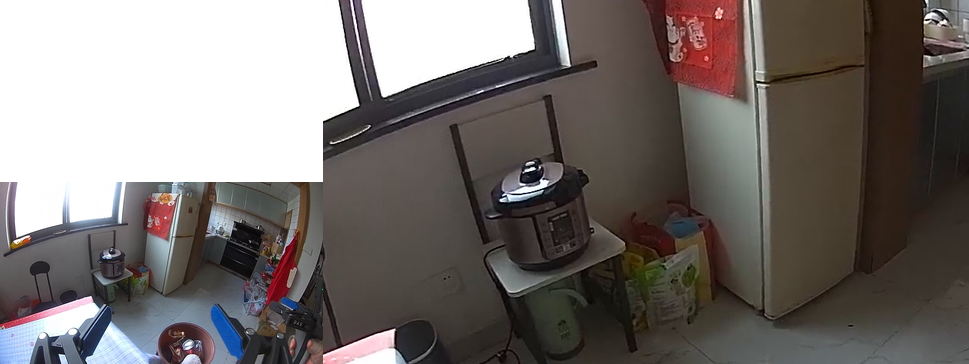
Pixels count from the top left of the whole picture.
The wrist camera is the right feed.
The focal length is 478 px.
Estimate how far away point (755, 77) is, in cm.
127.9
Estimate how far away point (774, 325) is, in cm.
170.0
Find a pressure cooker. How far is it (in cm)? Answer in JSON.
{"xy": [545, 217], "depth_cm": 125.0}
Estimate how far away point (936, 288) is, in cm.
176.5
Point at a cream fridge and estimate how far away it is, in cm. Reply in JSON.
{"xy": [792, 102], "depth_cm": 133.8}
